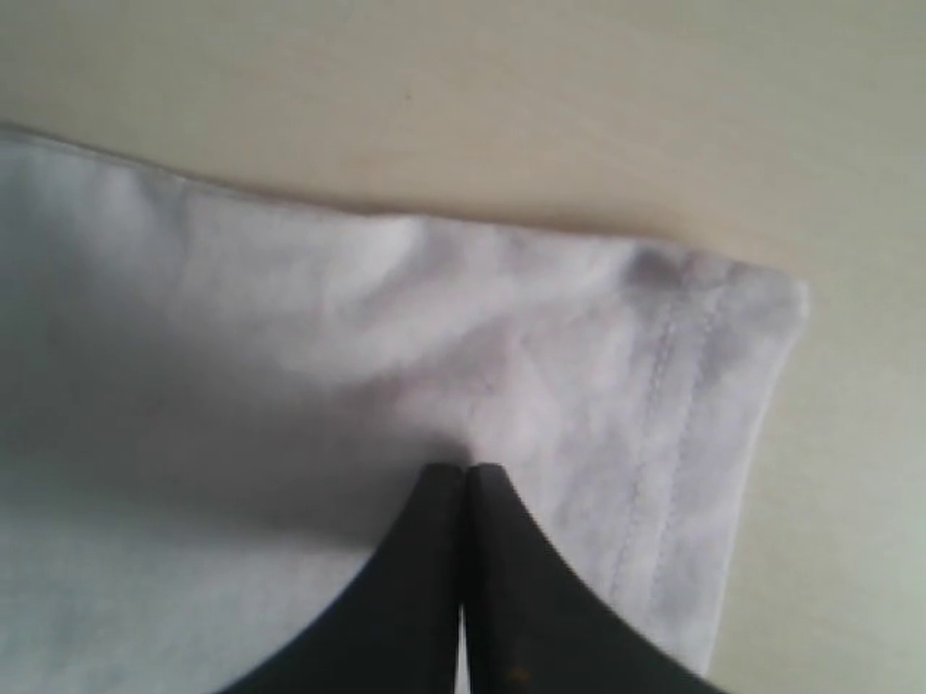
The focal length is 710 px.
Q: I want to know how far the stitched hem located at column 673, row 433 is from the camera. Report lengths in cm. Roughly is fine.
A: 13 centimetres
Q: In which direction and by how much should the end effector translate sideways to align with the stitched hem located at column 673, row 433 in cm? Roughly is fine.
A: 4 centimetres right
